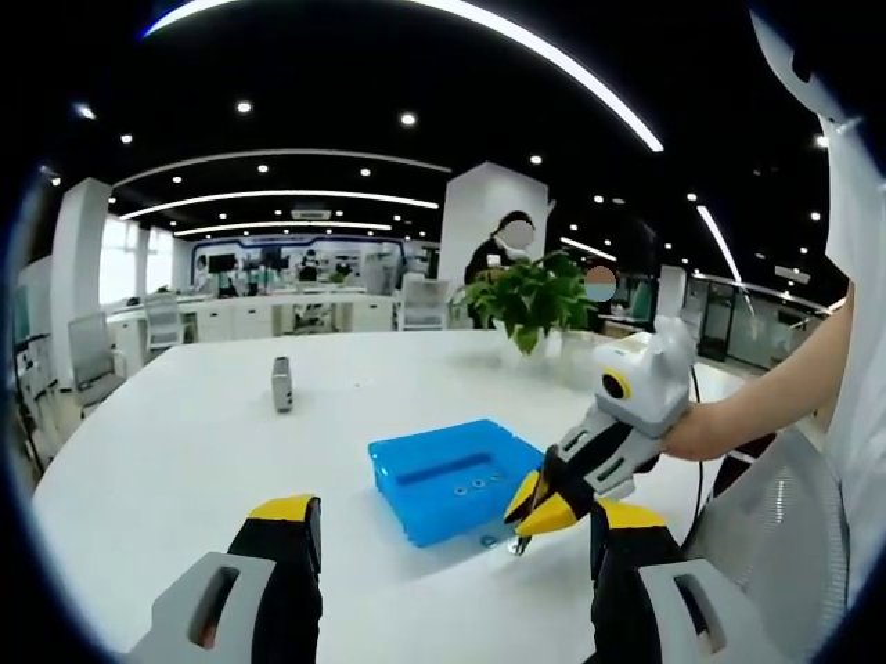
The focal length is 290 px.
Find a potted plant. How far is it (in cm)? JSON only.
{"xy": [533, 298], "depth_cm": 66.9}
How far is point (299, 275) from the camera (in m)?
4.206
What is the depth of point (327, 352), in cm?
79.7
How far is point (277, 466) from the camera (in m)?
0.296
